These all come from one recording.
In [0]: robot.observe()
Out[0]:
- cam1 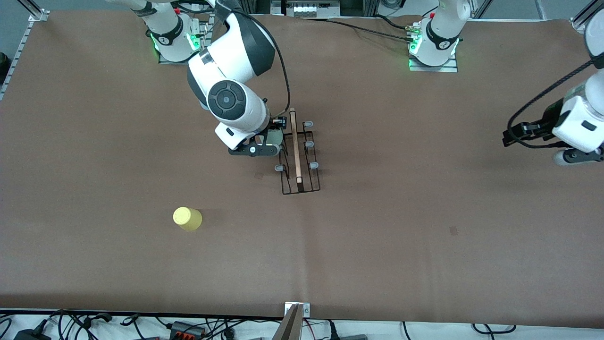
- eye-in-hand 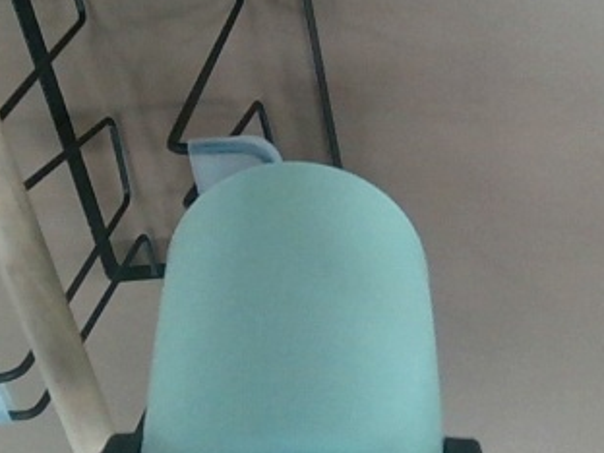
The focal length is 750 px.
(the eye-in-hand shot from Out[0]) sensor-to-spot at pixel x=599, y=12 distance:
31.6 centimetres
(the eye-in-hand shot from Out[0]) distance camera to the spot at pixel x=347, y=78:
34.4 centimetres
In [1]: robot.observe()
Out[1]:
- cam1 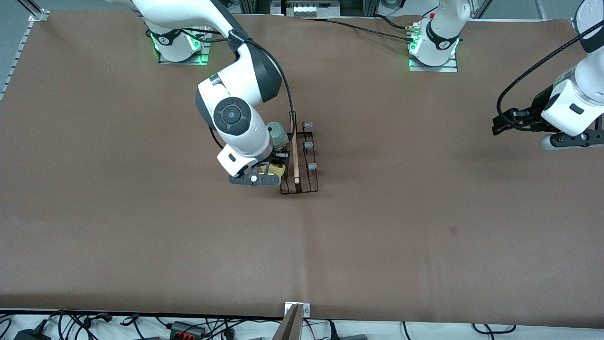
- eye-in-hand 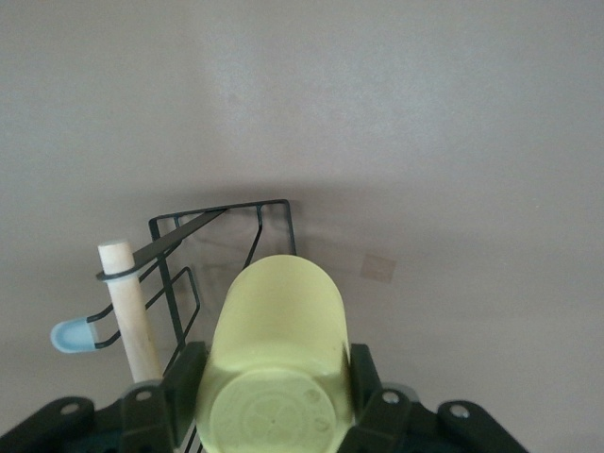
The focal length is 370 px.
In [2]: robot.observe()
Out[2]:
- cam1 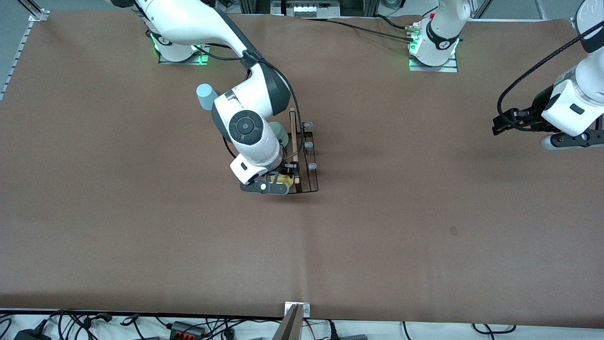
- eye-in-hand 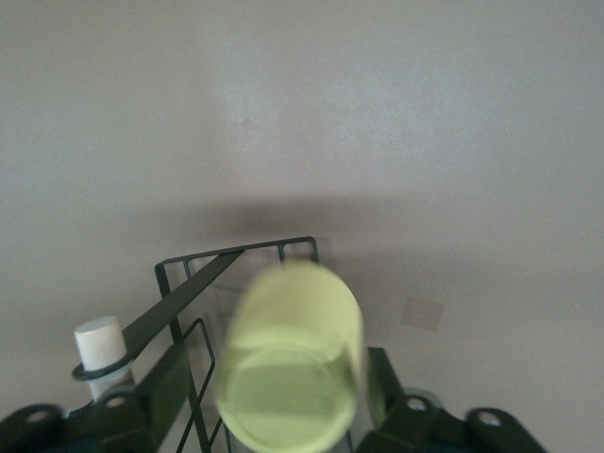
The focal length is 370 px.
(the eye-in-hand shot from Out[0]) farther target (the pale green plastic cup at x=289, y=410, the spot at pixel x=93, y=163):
the spot at pixel x=93, y=163
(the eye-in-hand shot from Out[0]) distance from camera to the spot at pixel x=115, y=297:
41.8 centimetres
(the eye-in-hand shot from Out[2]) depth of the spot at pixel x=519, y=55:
25.3 centimetres
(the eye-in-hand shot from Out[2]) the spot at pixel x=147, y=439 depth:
9.0 centimetres
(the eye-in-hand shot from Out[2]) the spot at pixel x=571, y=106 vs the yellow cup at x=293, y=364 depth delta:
11.1 centimetres
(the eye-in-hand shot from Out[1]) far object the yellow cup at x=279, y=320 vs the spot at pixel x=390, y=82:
the spot at pixel x=390, y=82
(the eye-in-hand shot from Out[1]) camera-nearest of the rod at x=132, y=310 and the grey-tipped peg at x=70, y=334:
the rod
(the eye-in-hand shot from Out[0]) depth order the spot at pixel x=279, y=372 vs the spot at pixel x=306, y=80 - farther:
the spot at pixel x=306, y=80
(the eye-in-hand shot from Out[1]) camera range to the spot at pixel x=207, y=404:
13.1 centimetres
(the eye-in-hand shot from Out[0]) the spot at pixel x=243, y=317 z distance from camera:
15.1 centimetres
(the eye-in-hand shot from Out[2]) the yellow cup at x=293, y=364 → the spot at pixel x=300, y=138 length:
18.0 centimetres
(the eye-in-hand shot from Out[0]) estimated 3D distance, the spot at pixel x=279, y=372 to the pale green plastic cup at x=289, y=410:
0.9 centimetres
